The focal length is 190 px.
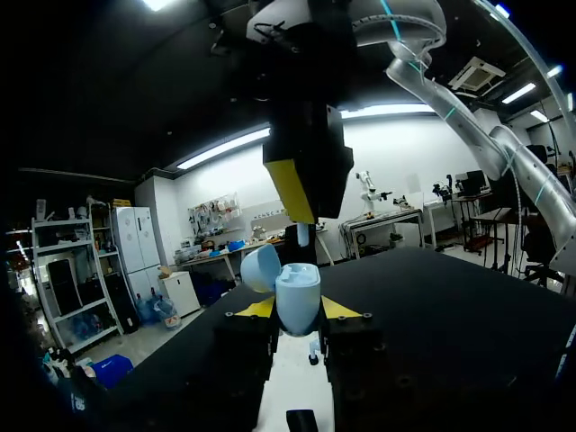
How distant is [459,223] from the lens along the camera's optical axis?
8.817 ft

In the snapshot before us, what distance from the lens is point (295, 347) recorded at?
232 millimetres

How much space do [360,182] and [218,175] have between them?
2566 mm

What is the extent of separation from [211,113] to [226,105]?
0.312 metres

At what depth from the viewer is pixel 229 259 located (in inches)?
116.35

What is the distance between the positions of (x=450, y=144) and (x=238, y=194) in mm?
4261

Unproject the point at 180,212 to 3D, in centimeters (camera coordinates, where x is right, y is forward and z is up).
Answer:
(-253.0, 340.2, 28.8)

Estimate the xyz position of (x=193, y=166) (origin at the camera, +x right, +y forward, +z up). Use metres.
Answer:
(-2.248, 3.355, 1.240)

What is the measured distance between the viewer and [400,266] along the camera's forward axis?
454 millimetres

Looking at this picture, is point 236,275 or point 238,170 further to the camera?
point 238,170

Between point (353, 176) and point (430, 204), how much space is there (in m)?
1.288

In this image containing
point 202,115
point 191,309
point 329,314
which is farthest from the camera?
point 202,115

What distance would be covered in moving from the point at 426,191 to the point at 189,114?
4.333 m

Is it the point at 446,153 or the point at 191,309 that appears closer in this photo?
the point at 191,309

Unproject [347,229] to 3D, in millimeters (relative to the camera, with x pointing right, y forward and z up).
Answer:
(577, 2309, -42)

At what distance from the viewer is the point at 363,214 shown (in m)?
2.819

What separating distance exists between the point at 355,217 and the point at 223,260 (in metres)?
2.277

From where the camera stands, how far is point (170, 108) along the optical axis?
2.124 meters

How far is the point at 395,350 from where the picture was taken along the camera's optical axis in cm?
17.8

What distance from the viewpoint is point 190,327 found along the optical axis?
35.5 centimetres

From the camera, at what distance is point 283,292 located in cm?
9.3

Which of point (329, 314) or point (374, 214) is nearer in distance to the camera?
point (329, 314)

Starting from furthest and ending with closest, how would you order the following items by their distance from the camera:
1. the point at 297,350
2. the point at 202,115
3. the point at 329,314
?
the point at 202,115
the point at 297,350
the point at 329,314
